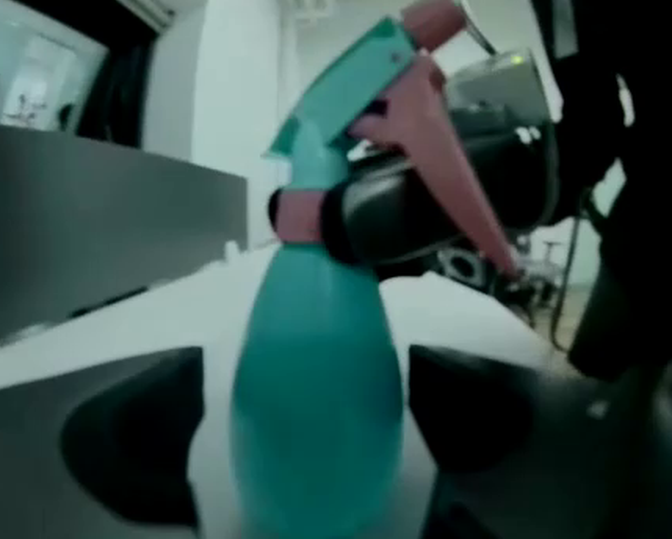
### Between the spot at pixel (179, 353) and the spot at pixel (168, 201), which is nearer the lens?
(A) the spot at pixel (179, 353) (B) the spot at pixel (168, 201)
A

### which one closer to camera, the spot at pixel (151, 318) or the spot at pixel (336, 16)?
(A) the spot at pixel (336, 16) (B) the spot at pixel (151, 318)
B

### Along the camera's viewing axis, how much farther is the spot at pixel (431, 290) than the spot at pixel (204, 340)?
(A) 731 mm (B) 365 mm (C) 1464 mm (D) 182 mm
D

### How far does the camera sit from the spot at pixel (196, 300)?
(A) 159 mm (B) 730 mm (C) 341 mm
C

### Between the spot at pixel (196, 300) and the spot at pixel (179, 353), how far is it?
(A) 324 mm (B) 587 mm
A

